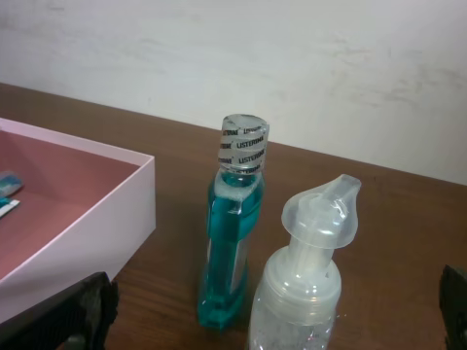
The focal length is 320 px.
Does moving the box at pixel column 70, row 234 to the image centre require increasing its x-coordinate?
yes
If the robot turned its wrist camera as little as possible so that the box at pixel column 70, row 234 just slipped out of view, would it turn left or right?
right
